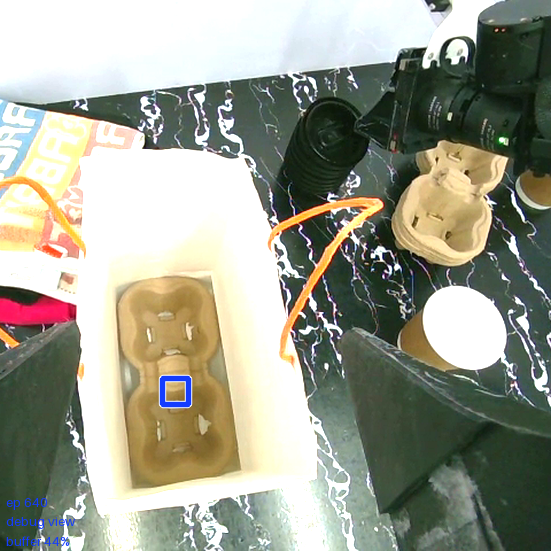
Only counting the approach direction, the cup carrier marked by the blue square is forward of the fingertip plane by 133 mm.
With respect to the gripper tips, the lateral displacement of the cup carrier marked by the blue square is 45 mm to the left.
